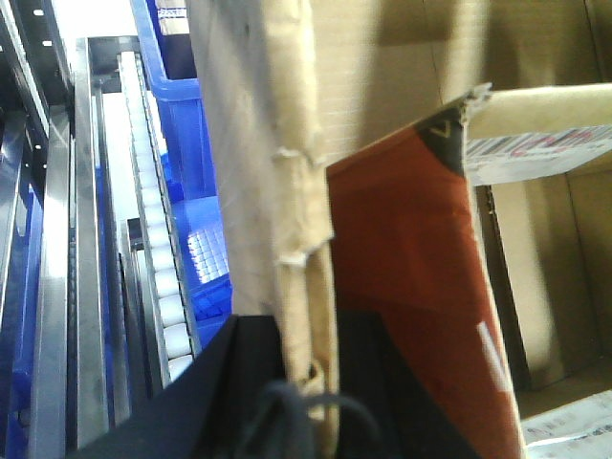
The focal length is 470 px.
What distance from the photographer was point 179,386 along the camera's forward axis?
79mm

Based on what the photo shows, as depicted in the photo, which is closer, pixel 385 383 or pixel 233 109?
pixel 385 383

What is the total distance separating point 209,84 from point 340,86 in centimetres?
13.4

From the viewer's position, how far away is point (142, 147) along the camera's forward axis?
62.7 cm

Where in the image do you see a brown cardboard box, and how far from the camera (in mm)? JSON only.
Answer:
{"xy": [259, 125], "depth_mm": 97}

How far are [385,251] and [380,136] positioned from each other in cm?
15.5

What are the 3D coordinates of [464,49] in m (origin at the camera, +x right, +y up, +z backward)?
(0.112, 0.105, -0.314)

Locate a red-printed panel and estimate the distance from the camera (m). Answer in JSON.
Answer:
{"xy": [402, 288], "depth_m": 0.147}

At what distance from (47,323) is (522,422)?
388 mm

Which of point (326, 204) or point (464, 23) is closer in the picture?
point (326, 204)

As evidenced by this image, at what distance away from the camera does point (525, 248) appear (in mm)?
303

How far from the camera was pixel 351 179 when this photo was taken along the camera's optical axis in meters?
0.15

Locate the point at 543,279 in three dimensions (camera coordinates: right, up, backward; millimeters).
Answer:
(159, -46, -304)

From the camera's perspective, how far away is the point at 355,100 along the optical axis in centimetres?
29.2

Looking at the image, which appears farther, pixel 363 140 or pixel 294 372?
pixel 363 140

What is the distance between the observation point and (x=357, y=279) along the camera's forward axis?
0.17 metres

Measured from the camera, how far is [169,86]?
51.1 centimetres

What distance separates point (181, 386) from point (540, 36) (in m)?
0.34

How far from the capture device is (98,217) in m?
0.52
